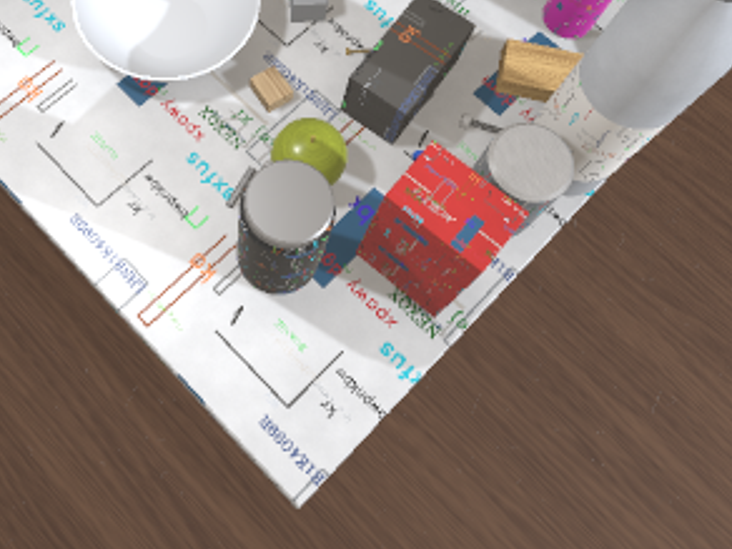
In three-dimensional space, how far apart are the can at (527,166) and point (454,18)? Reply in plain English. The can at (527,166) and point (454,18) sit about 7.0 inches from each other.
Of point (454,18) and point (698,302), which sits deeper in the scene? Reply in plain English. Ranking point (454,18) and point (698,302) by depth, the farther comes out as point (698,302).
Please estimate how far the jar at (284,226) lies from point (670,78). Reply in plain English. The direct distance between the jar at (284,226) and point (670,78) works out to 11.8 inches.
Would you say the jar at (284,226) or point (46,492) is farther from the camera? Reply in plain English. When the jar at (284,226) and point (46,492) are compared by camera distance, the farther is point (46,492).
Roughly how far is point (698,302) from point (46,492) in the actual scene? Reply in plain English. Measured in 3D, the distance from point (698,302) to point (46,492) is 43.2 inches.
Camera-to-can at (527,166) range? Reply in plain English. Relative to the camera, the can at (527,166) sits at a depth of 29.3 inches.
